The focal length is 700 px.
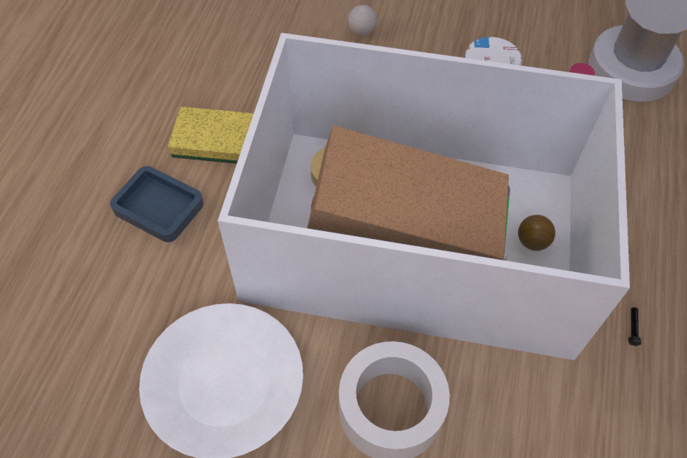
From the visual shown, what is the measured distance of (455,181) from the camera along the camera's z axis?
71.8cm

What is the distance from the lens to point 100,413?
729mm

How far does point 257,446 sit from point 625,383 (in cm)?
39.7

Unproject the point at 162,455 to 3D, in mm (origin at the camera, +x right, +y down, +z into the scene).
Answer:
(-184, 229, 707)

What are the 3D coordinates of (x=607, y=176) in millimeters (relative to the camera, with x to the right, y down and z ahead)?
(275, -55, 727)

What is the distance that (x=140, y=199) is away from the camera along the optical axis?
872mm

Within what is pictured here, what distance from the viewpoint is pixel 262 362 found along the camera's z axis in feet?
2.48

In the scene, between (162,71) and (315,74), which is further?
(162,71)

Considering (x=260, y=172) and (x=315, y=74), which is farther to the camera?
(x=315, y=74)

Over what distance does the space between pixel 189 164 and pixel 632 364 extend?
583 mm

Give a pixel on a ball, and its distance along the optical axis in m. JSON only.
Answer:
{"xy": [537, 232], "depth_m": 0.805}

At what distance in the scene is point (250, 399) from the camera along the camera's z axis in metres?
0.73

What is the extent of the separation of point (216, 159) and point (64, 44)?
0.33m

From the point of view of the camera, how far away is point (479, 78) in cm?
78.7

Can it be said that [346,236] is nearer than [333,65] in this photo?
Yes

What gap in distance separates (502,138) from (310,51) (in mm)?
259

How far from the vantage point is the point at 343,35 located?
1038mm

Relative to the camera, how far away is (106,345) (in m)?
0.77
